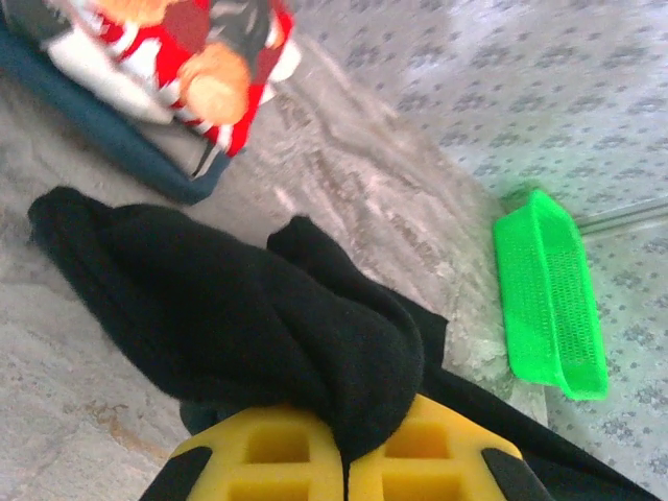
(1) What's the distance to the spot at column 367, row 189 from the camera position? Give it in cm.
Solution: 56.3
(2) What's the spatial distance between the spot at column 299, row 416 and the spot at column 343, row 56? Give it in cm.
Solution: 58.9
(3) Now find how far the spot at column 524, row 156 is from the spot at column 459, row 116. Give it in cm.
Solution: 16.4
(4) Please tell me the depth of the spot at column 343, row 56 as seen from the camera. Give it in cm.
Solution: 57.7
